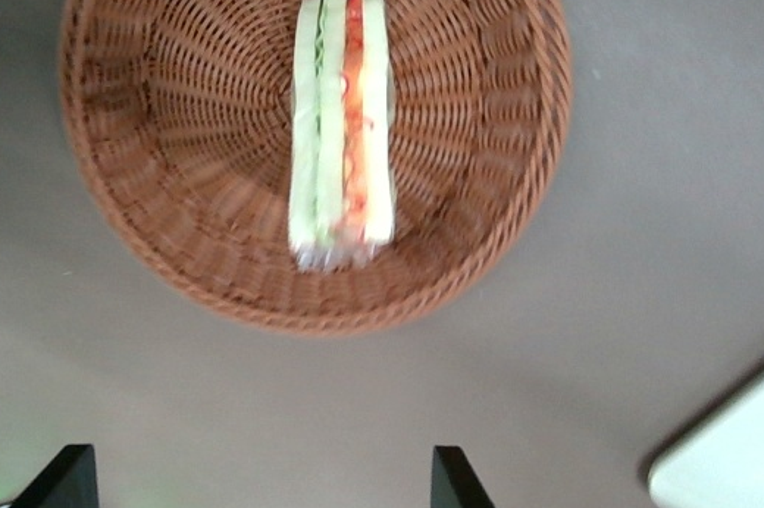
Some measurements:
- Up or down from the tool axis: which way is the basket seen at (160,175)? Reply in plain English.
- For pointing at the basket seen at (160,175), the required vertical shift in the gripper's own frame is up.
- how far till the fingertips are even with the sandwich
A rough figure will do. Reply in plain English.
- In the gripper's forward direction, the gap from the tips to the sandwich measures 15 centimeters.
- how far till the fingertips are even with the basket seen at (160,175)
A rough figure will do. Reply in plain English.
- In the gripper's forward direction, the gap from the tips to the basket measures 25 centimeters.
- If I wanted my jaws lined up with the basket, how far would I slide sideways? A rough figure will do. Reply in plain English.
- The off-center distance of the basket from the gripper centerline is 9 centimeters to the left.
